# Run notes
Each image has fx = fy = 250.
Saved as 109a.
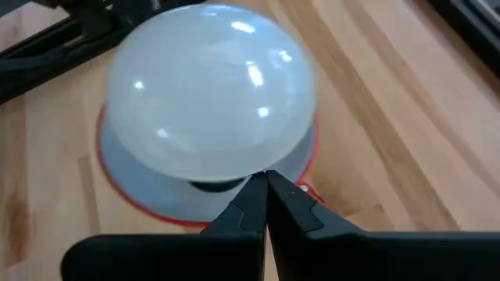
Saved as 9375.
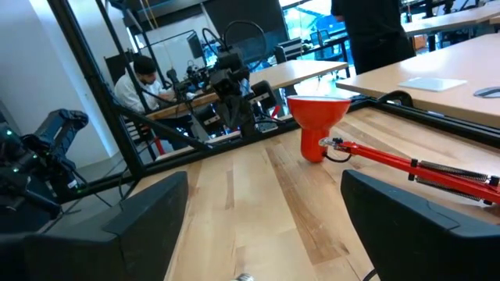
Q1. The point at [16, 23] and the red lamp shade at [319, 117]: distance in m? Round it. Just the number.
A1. 4.80

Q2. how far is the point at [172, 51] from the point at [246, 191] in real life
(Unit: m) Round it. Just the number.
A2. 3.77

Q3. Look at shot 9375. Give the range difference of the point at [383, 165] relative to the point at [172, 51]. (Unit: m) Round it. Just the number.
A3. -3.35

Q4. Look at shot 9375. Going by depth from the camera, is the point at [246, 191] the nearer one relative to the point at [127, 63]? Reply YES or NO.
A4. YES

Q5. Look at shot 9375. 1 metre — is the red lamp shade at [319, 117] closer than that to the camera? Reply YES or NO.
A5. YES

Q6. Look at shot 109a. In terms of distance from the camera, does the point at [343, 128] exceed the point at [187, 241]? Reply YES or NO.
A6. YES

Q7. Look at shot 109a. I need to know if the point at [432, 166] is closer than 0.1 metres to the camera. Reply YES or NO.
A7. NO

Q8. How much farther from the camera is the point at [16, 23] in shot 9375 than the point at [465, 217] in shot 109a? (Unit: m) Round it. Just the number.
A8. 3.29

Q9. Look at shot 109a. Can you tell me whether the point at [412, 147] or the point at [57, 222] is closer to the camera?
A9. point at [412, 147]

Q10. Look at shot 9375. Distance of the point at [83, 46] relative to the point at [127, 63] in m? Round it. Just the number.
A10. 1.70

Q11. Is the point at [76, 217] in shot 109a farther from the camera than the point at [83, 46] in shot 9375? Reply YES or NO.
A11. NO

